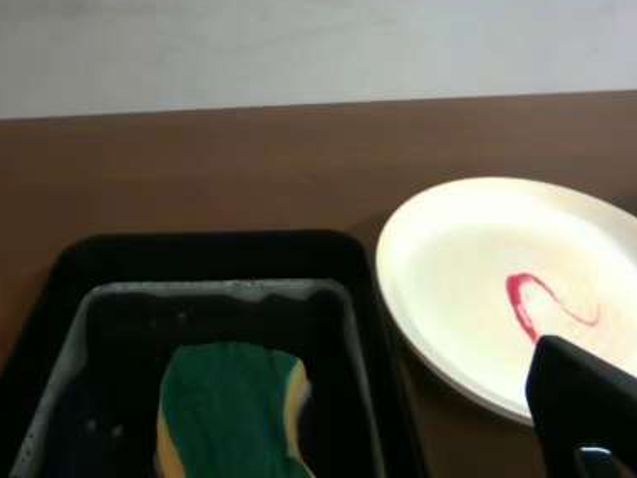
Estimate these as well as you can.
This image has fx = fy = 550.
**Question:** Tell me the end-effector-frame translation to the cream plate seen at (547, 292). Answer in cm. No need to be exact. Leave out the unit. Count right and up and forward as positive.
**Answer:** (+18, -14, +20)

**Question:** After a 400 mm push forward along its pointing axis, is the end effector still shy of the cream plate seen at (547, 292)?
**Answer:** no

